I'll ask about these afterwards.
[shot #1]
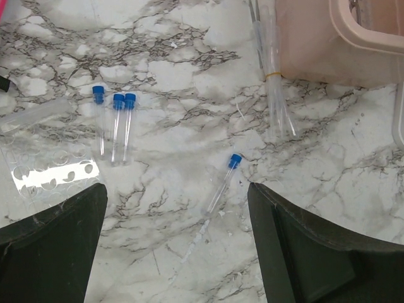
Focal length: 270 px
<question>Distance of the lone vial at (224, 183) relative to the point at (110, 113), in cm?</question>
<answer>16.3</answer>
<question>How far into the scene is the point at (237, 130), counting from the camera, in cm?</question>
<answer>36.0</answer>
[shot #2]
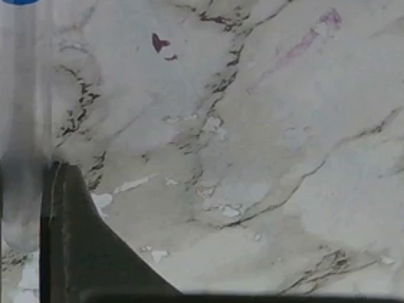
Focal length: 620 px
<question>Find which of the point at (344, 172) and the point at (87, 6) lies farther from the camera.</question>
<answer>point at (344, 172)</answer>
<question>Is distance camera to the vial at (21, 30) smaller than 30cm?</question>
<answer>yes</answer>
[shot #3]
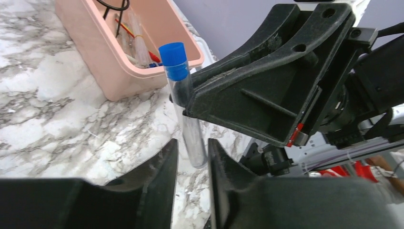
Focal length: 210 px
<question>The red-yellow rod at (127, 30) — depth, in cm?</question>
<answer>51.1</answer>
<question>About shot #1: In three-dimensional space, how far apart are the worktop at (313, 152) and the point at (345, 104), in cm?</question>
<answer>9.5</answer>
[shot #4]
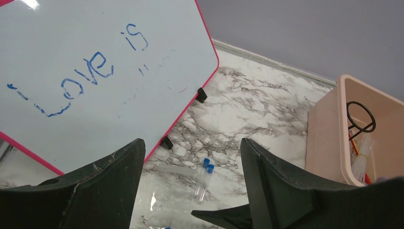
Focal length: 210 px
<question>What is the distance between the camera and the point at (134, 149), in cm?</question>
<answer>12.3</answer>
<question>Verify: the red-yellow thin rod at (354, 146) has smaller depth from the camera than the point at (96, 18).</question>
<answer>no</answer>
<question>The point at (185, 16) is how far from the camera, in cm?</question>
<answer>43.4</answer>
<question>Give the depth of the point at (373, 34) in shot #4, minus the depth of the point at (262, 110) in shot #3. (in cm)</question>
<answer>42.8</answer>
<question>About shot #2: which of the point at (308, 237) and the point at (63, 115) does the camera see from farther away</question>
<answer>point at (308, 237)</answer>
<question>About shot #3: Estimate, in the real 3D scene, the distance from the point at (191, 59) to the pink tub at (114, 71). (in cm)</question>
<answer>18.9</answer>
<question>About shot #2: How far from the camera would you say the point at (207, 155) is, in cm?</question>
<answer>16.1</answer>
